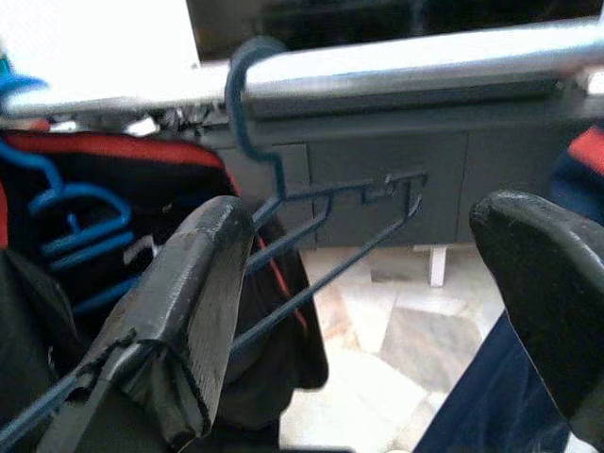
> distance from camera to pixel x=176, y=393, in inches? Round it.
about 2 inches
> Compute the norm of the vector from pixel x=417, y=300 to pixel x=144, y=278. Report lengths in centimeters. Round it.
about 113 centimeters
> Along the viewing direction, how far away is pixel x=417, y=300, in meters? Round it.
about 1.11 meters
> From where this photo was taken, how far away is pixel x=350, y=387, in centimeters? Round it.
about 93 centimeters
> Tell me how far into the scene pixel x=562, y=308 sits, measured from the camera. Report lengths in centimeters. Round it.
about 7 centimeters
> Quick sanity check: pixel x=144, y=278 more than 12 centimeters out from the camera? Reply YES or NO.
NO
